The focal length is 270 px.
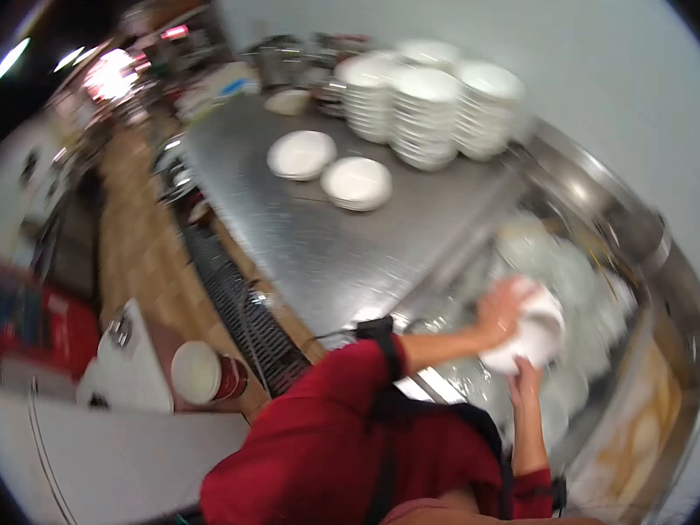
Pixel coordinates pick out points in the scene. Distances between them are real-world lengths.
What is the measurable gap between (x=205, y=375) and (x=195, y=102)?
2051 millimetres

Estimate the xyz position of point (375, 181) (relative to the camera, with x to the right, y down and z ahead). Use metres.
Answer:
(0.062, -0.200, 0.645)

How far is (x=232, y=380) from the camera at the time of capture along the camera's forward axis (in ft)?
3.80

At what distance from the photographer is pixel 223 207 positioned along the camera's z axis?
2.829 ft

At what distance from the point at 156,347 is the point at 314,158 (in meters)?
1.52

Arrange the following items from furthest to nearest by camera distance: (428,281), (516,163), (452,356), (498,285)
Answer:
(516,163)
(428,281)
(498,285)
(452,356)

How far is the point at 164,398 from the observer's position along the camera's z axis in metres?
0.89

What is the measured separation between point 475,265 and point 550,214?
0.936 feet

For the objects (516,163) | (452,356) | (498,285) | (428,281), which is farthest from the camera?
(516,163)

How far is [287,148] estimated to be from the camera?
0.75 m

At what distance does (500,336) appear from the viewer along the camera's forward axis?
35.7 centimetres

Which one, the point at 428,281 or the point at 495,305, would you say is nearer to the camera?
the point at 495,305

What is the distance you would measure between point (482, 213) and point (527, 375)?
1.269 feet

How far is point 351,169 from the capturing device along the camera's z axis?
652mm

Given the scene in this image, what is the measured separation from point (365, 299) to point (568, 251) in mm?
555

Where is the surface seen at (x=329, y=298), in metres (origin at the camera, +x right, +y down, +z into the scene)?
(-0.047, 0.084, 0.615)

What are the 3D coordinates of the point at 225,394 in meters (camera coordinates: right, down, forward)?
(-0.608, 0.634, 1.088)

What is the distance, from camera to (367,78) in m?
0.61

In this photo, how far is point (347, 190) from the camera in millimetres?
646

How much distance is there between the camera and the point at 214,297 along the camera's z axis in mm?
1637

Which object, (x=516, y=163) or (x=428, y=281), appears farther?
(x=516, y=163)

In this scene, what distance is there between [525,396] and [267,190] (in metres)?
0.90
